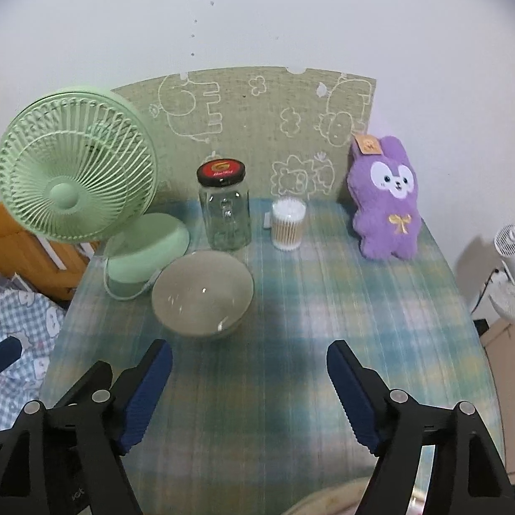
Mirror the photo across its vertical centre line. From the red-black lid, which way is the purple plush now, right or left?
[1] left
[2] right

1

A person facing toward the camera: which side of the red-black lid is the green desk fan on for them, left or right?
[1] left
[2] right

2

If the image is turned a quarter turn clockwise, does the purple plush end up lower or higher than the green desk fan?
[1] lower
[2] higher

1

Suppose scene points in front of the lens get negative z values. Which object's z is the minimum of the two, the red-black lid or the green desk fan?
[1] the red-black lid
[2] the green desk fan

1

